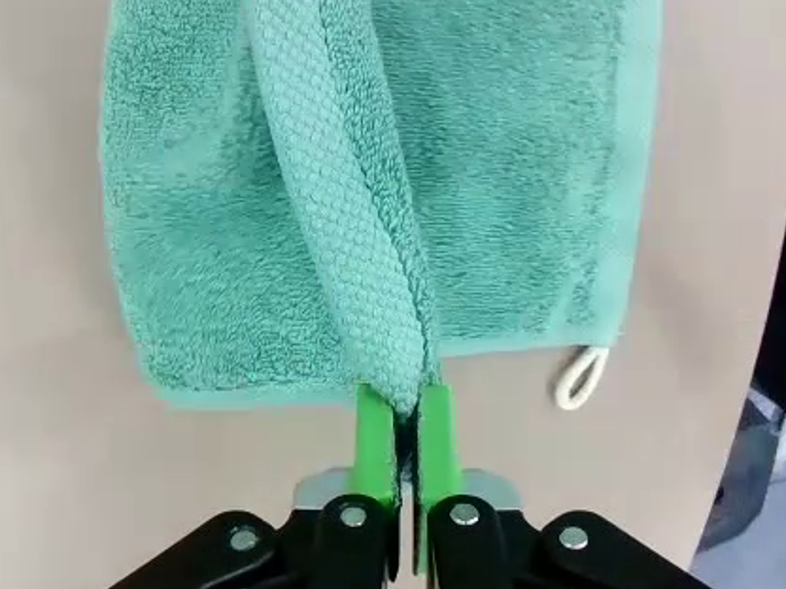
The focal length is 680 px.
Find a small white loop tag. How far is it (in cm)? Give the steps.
Pixel: (579, 376)
Edge pixels: (564, 408), (594, 347)
Size in the image = √((594 - 564)² + (408 - 347)²) = 68 px
Real size ≈ 2.9 cm
Depth = focal length × real size / size in the image = 680 × 2.9 / 68 = 29.0 cm
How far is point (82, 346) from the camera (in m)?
0.225
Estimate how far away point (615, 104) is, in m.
0.248
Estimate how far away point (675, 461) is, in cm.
31.9
